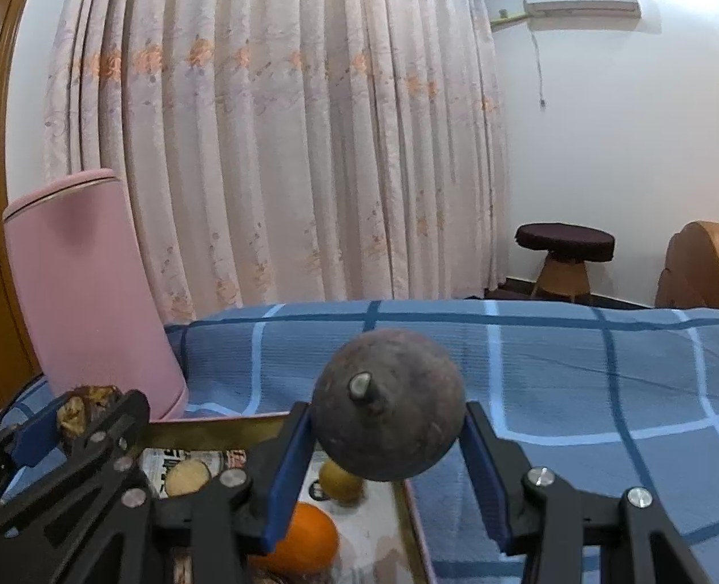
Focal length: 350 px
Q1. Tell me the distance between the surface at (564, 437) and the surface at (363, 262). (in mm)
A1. About 1192 millimetres

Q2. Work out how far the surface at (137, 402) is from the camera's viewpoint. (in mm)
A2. About 130 millimetres

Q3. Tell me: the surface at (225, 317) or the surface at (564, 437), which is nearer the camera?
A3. The surface at (564, 437)

